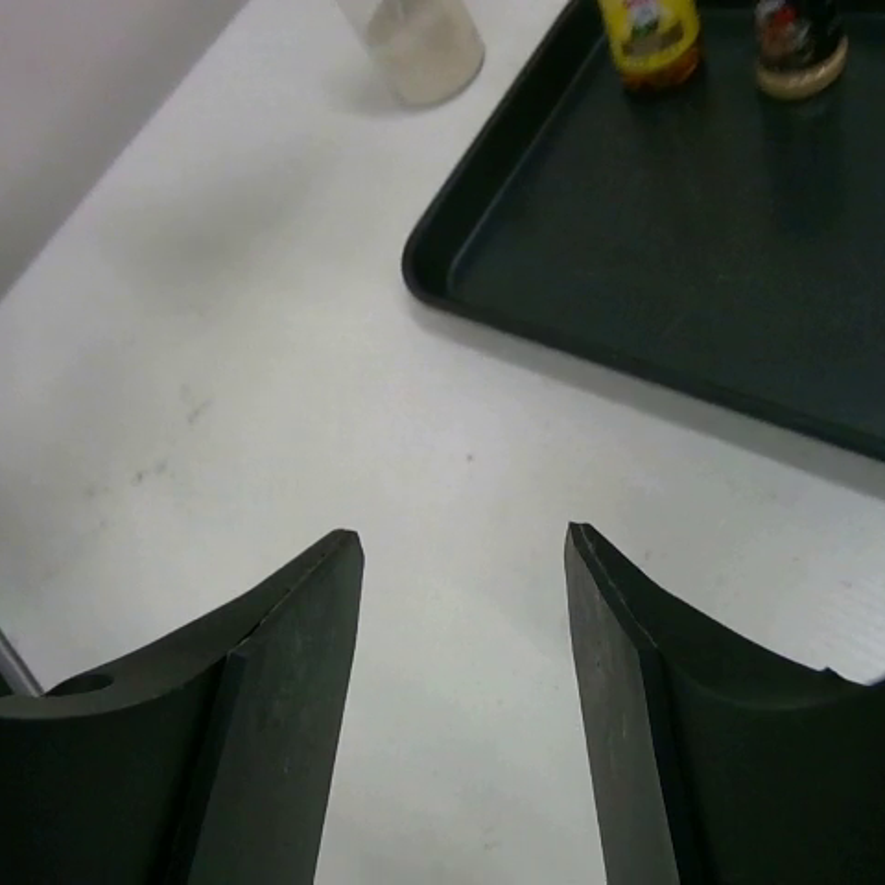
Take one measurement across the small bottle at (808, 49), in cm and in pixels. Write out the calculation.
Actual span ≈ 4.1 cm
Edges: (758, 49), (847, 49)
Apparent span = 847 − 758 = 89 px
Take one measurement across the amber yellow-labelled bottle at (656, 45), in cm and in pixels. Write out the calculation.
Actual span ≈ 4.5 cm
Edges: (611, 45), (699, 45)
Apparent span = 699 − 611 = 88 px
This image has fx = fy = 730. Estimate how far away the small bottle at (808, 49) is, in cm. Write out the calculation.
Distance = focal length × actual span / apparent span = 730 × 4.1 / 89 = 33.6 cm
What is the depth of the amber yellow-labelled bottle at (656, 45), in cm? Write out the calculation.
Distance = focal length × actual span / apparent span = 730 × 4.5 / 88 = 37.3 cm
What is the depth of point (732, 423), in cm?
28.8
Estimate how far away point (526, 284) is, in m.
0.360
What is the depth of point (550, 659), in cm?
27.8
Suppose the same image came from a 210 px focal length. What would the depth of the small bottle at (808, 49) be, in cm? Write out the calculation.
Distance = focal length × actual span / apparent span = 210 × 4.1 / 89 = 9.7 cm
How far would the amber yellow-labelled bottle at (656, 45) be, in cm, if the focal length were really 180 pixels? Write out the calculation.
Distance = focal length × actual span / apparent span = 180 × 4.5 / 88 = 9.2 cm
